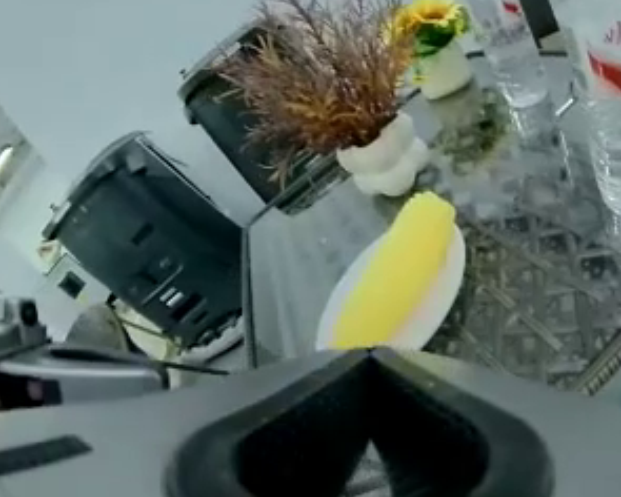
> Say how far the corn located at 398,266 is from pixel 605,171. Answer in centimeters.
~17.6 centimeters.
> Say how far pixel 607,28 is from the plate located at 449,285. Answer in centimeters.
~20.7 centimeters.
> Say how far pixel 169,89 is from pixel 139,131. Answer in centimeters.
~28.0 centimeters.
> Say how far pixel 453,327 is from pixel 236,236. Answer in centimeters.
~152.1 centimeters.
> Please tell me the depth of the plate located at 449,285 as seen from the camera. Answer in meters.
~0.240 meters.
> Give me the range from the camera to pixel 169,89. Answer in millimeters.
~1605 millimeters.
